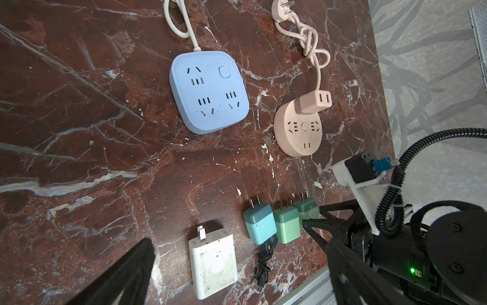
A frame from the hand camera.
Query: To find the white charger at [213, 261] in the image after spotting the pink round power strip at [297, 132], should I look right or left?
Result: left
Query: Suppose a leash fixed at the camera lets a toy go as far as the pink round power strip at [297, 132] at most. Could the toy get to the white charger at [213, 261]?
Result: yes
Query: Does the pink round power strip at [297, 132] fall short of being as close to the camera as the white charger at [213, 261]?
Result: yes
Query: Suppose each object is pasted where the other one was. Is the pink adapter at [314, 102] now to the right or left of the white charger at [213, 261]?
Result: left
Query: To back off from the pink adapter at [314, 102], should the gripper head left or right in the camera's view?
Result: left
